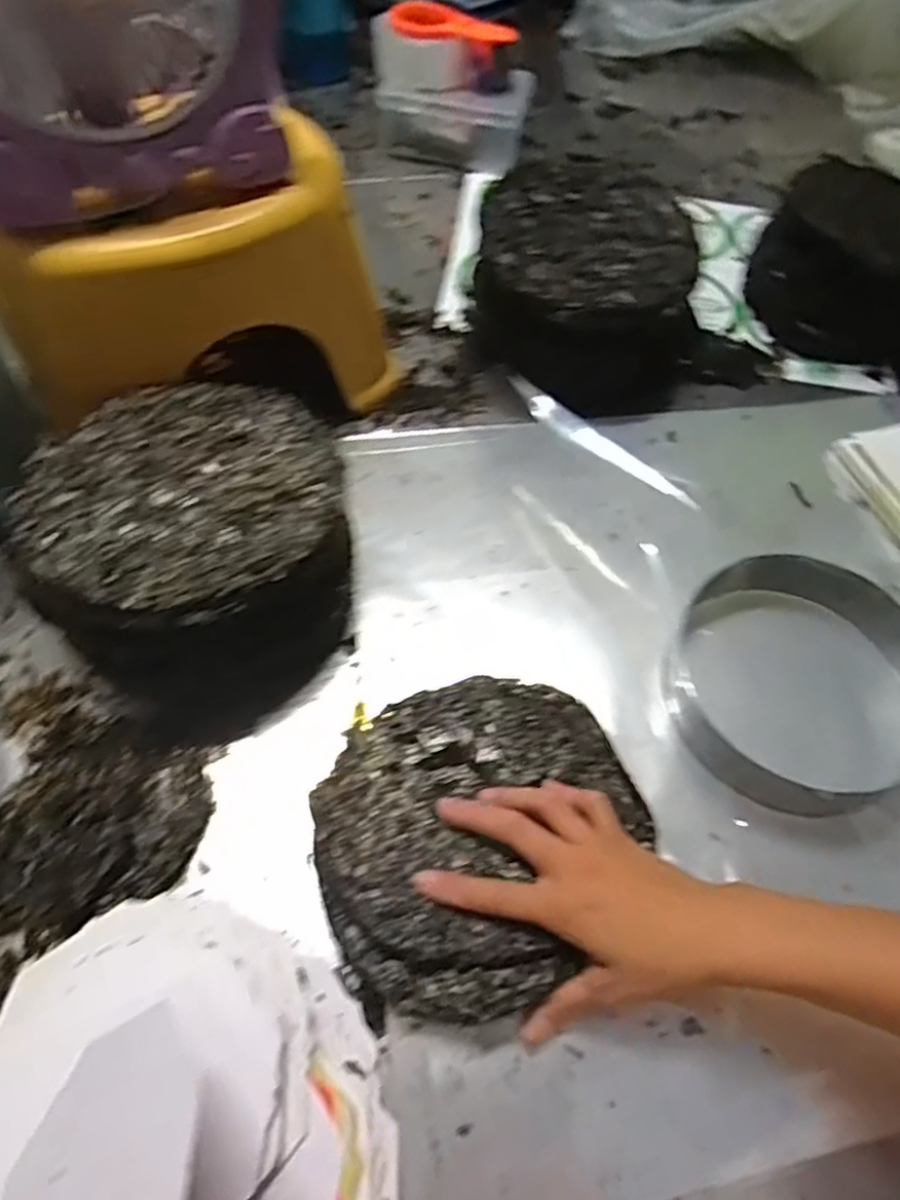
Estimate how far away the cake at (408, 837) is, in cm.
45.0
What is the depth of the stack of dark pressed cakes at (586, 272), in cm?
69.8
